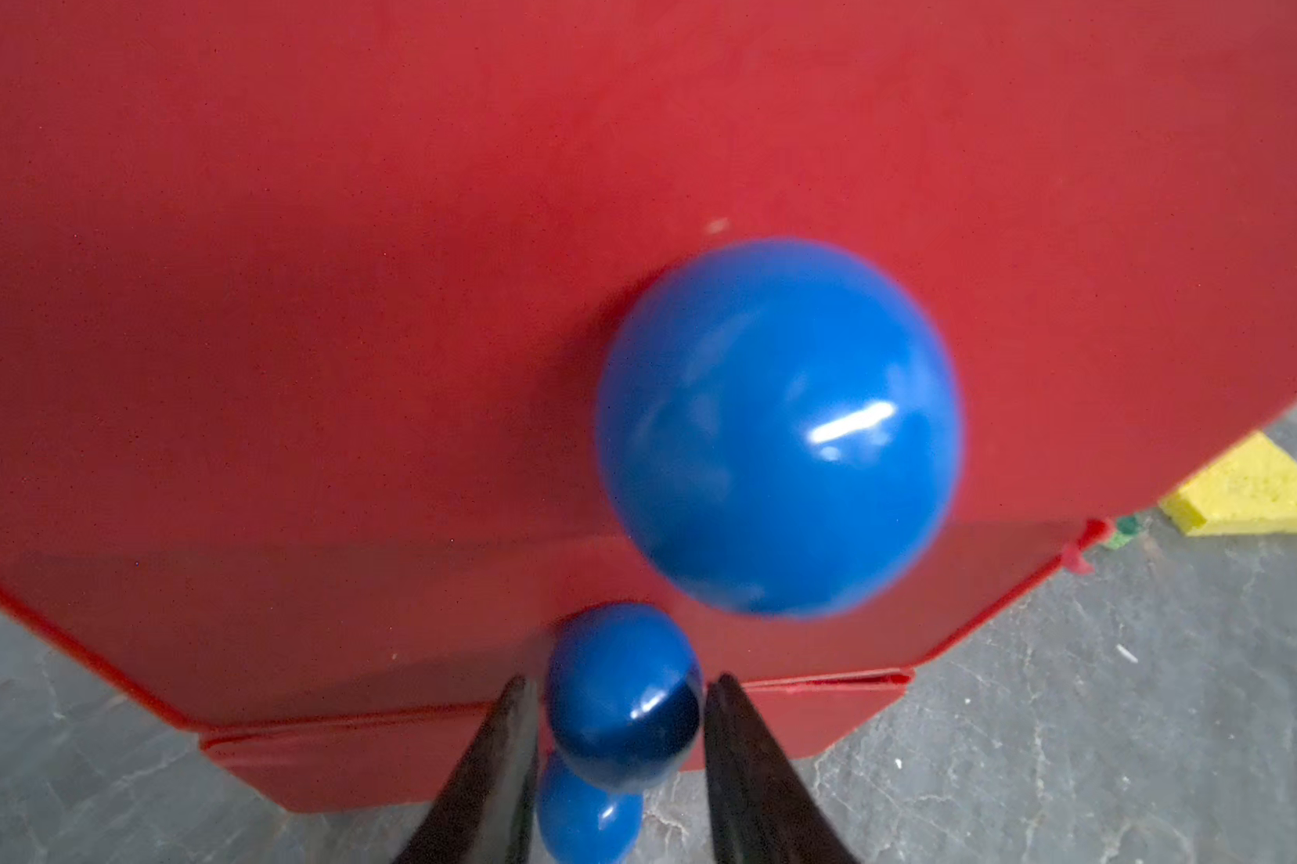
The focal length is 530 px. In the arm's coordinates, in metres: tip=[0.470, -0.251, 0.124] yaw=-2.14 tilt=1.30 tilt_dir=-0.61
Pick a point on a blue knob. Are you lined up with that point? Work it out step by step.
Blue knob: at (626, 676)
Going straight down, the gripper lands at: (619, 695)
Gap right in the image ≈ 0.000 m
Gap up in the image ≈ 0.000 m
Image right, in the arm's axes = (cos(yaw), sin(yaw)) = (cos(-2.14), sin(-2.14)) = (-0.539, -0.842)
Image up, in the arm's axes = (-sin(yaw), cos(yaw)) = (0.842, -0.539)
Move = gap right × image right + gap up × image up = 0.000 × (-0.539, -0.842) + 0.000 × (0.842, -0.539) = (0.000, 0.000) m
New position = tip + move = (0.470, -0.251) + (0.000, 0.000) = (0.470, -0.251) m
Distance to move = √(0.000² + 0.000²) = 0.000 m
Lined up (within 0.02 m)? 0.000 < 0.02, so yes
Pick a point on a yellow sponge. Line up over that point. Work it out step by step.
Yellow sponge: at (1211, 503)
Going straight down, the gripper lands at: (619, 695)
Gap right in the image ≈ 0.367 m
Gap up in the image ≈ 0.152 m
Image right, in the arm's axes = (cos(yaw), sin(yaw)) = (cos(-2.14), sin(-2.14)) = (-0.539, -0.842)
Image up, in the arm's axes = (-sin(yaw), cos(yaw)) = (0.842, -0.539)
Move = gap right × image right + gap up × image up = 0.367 × (-0.539, -0.842) + 0.152 × (0.842, -0.539) = (-0.070, -0.391) m
New position = tip + move = (0.470, -0.251) + (-0.070, -0.391) = (0.400, -0.642) m
Distance to move = √((-0.070)² + (-0.391)²) = 0.397 m
Lined up to begin with (within 0.02 m)? 0.397 ≥ 0.02, so no
